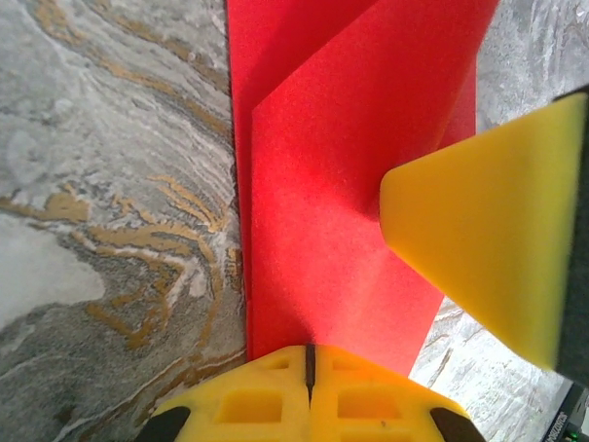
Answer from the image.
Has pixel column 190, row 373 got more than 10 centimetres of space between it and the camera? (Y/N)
N

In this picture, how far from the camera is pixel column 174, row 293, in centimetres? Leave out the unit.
7

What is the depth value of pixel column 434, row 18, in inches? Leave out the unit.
4

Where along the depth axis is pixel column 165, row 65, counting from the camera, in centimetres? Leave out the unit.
6

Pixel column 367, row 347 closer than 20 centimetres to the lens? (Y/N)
Y

